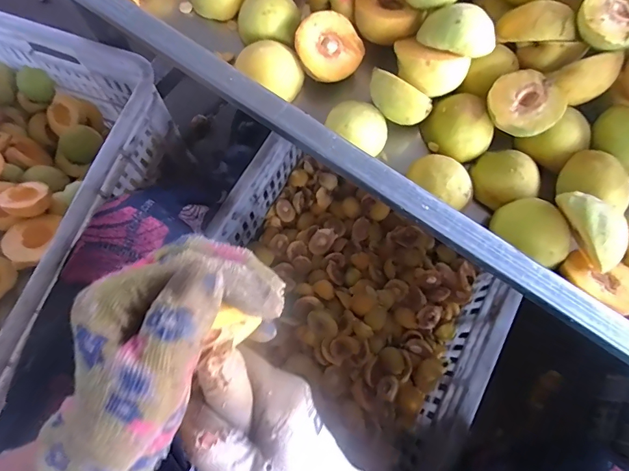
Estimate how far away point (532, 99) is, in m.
0.330
